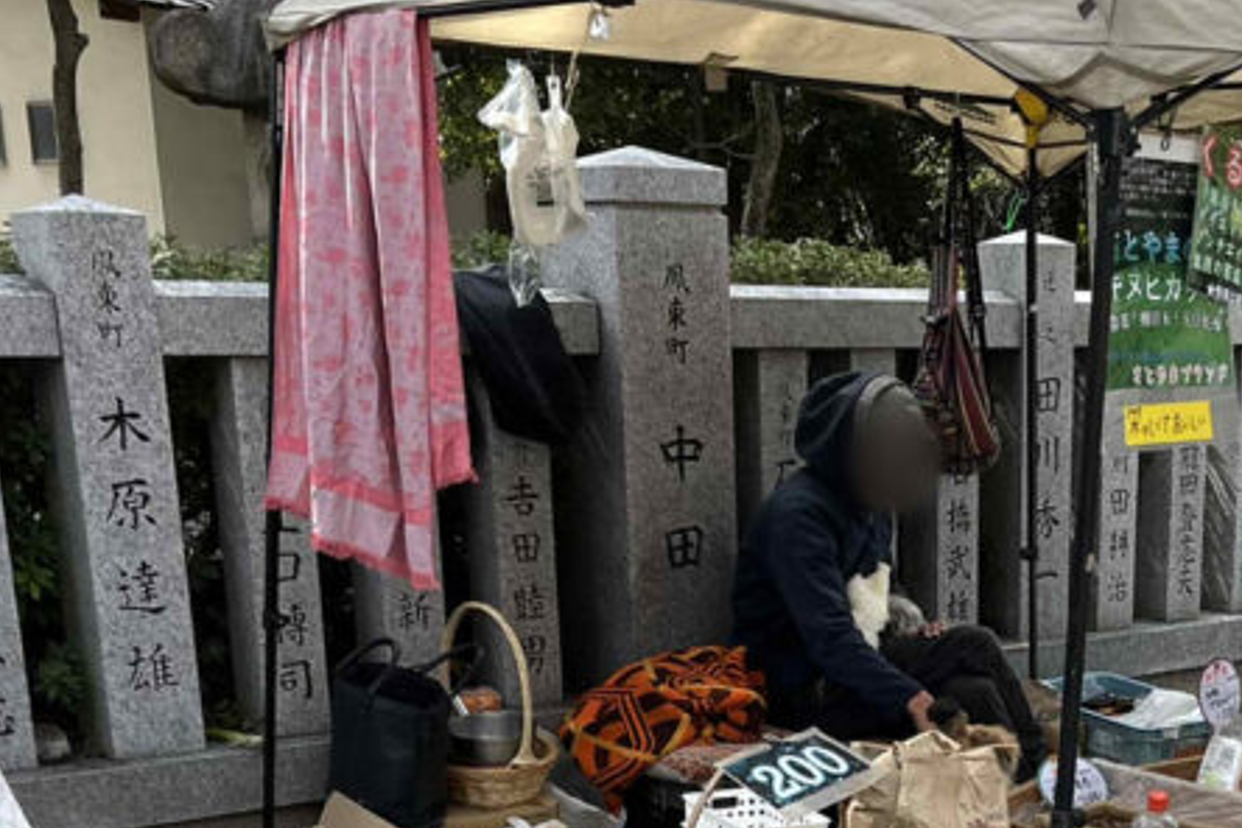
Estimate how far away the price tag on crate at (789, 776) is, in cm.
376.0
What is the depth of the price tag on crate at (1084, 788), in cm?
458.2
